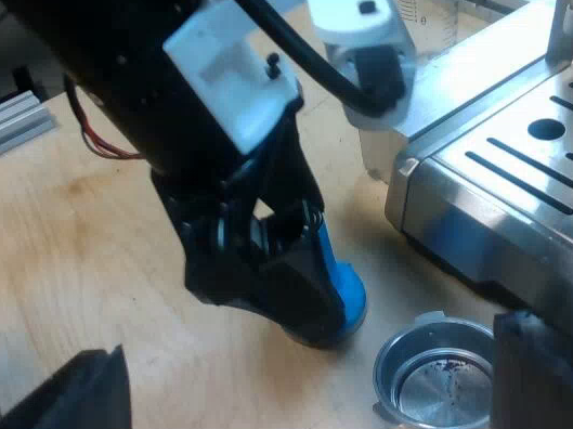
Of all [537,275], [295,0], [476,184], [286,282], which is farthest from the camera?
[476,184]

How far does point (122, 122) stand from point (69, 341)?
18.7 cm

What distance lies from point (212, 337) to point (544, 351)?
29.1cm

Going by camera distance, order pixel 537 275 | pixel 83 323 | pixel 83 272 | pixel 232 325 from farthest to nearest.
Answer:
pixel 83 272 → pixel 83 323 → pixel 232 325 → pixel 537 275

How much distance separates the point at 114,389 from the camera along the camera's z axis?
0.104 m

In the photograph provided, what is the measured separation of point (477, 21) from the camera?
54.6cm

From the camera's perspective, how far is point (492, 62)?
1.354 feet

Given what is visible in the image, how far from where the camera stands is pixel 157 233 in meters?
0.440

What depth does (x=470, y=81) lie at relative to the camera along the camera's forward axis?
0.402 m

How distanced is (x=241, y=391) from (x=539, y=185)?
180 mm

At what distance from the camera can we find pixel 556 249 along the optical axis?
0.292m

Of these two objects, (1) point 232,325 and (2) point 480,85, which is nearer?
(1) point 232,325

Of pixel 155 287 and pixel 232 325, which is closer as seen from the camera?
pixel 232 325

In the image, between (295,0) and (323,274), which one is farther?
(323,274)

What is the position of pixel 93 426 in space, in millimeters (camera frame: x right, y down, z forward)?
(-27, 30, 94)

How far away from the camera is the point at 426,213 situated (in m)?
0.349

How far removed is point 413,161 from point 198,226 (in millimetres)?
154

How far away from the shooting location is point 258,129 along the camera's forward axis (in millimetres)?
259

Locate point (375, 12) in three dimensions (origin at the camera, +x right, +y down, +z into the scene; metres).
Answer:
(0.031, -0.070, 0.232)

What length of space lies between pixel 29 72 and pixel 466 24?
73.56 inches

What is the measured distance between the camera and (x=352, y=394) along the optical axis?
323 millimetres

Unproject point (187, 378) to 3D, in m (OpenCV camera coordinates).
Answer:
(-0.052, 0.087, 0.350)

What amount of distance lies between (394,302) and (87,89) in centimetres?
19.9
